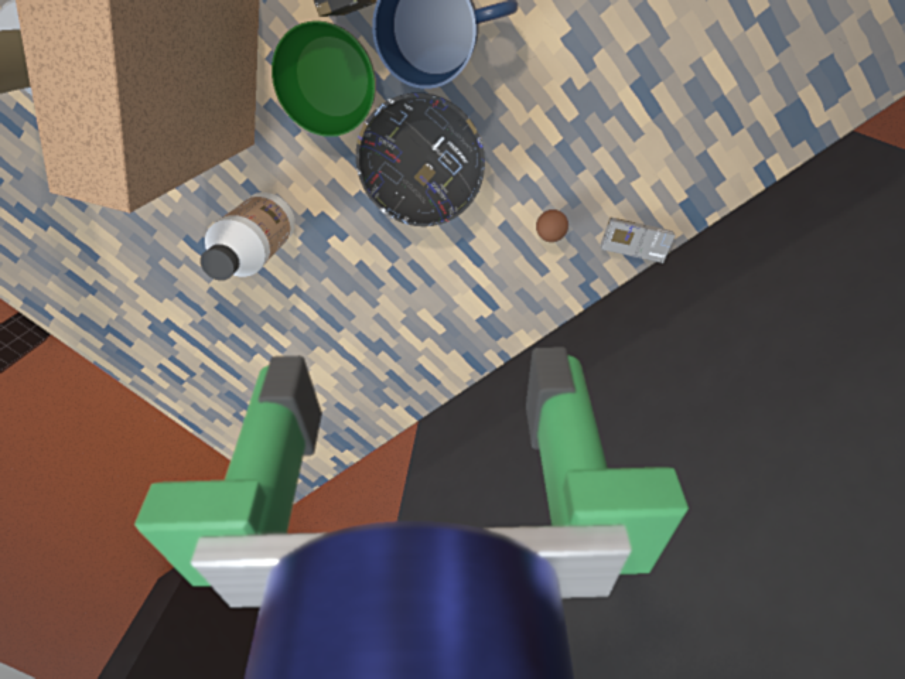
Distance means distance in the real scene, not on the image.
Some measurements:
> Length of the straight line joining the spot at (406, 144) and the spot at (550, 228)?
16.0 cm
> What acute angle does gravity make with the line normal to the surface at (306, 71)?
0°
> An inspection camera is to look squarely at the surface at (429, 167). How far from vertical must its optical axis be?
0°
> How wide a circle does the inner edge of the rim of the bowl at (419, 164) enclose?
11.2 cm
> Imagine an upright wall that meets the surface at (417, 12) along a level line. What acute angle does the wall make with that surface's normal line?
0°
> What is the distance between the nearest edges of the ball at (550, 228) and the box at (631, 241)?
4.0 cm
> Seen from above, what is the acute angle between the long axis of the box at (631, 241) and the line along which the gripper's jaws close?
13°
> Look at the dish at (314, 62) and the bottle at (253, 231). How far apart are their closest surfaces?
8.8 cm
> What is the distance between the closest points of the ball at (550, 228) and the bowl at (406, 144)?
7.0 cm
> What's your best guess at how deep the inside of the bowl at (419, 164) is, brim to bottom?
3.7 cm
